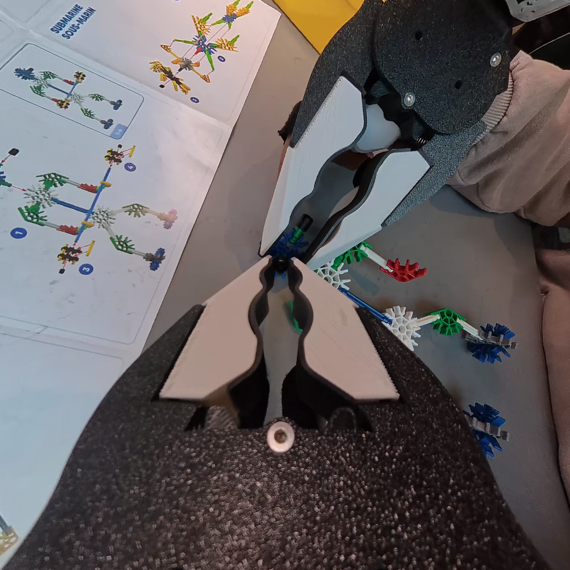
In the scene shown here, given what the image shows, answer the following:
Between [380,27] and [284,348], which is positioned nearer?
[380,27]

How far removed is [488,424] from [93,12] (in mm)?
435

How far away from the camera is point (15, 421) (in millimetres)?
115

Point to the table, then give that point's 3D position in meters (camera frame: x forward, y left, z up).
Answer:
(447, 262), at (0.257, -0.175, 0.024)

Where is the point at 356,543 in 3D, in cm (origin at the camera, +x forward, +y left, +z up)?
(3.9, -1.2, -4.2)

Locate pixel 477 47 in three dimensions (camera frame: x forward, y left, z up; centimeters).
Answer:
(11.4, -9.2, 11.4)

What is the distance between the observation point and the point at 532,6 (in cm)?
9.7

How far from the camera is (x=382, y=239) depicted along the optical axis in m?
0.233

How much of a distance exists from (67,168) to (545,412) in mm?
467

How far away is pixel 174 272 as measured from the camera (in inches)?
6.25

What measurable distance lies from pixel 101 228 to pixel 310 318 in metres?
0.145

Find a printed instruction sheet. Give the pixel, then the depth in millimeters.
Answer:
(92,293), 140 millimeters

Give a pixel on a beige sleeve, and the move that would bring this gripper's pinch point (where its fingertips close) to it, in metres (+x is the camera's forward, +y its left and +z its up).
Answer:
(508, 169), offset (0.107, -0.243, 0.111)

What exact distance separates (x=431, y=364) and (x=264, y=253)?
0.180 meters

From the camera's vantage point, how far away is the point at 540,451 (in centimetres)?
23.1

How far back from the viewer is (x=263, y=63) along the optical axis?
0.780ft

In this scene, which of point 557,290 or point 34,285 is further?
point 557,290

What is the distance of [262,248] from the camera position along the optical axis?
0.153 m

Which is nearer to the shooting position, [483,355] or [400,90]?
[400,90]

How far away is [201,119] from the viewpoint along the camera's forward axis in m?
0.194
